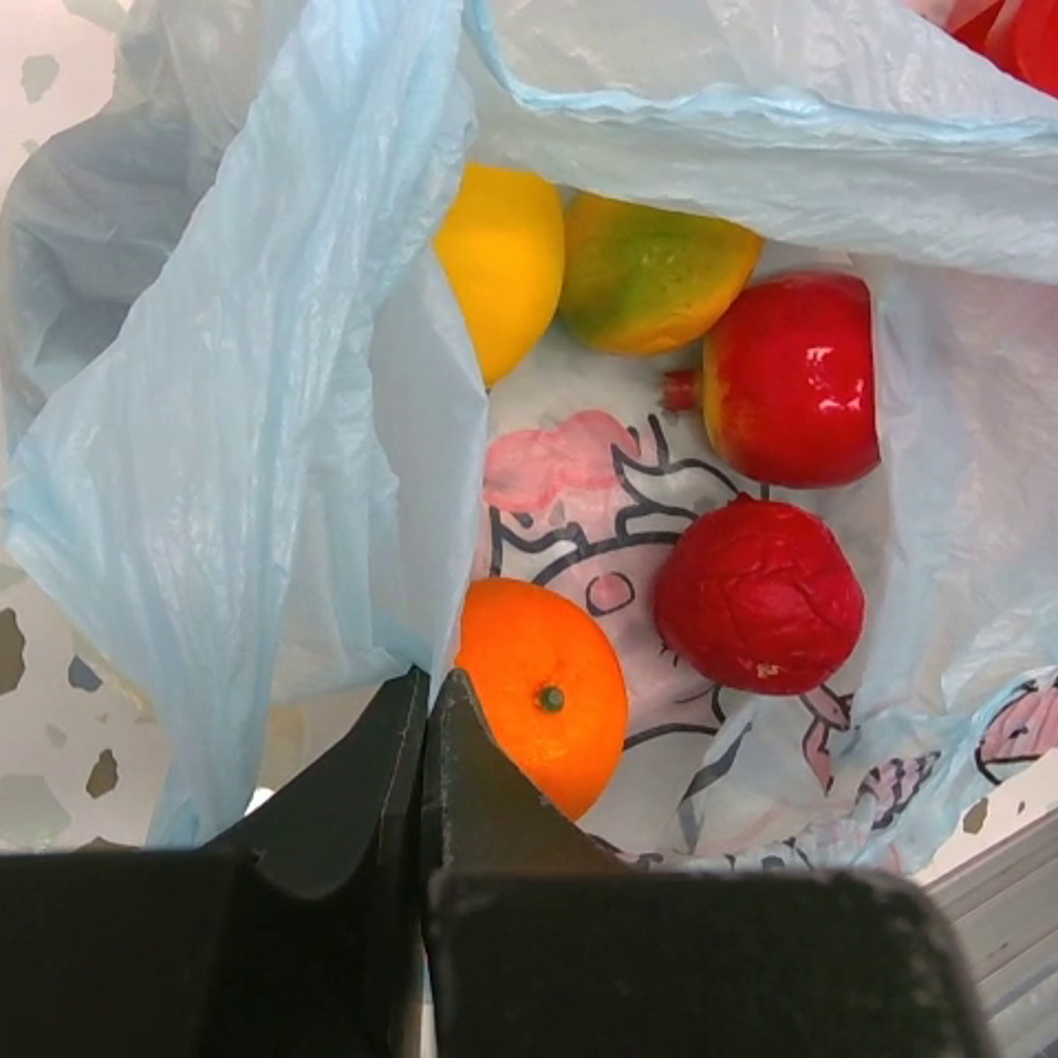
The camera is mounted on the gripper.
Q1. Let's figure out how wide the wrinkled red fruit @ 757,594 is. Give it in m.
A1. Around 0.065 metres.

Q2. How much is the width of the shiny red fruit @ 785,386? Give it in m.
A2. Around 0.074 metres.

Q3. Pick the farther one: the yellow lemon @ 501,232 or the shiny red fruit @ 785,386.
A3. The shiny red fruit.

